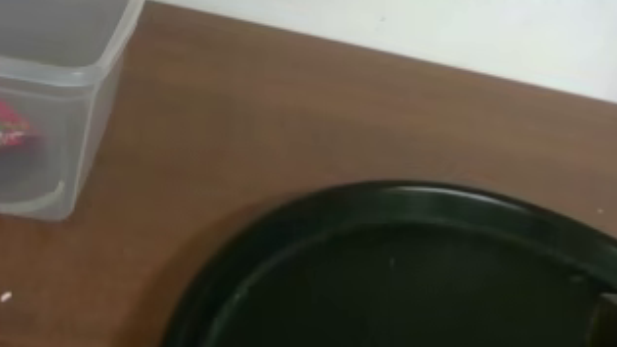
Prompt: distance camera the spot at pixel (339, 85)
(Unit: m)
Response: Its depth is about 0.549 m.

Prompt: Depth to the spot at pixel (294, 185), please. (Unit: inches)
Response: 16.4 in.

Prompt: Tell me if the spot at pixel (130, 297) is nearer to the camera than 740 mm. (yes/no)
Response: yes

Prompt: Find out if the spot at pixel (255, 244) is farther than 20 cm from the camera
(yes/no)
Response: yes

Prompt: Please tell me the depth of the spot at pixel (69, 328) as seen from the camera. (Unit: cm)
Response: About 28.8 cm.

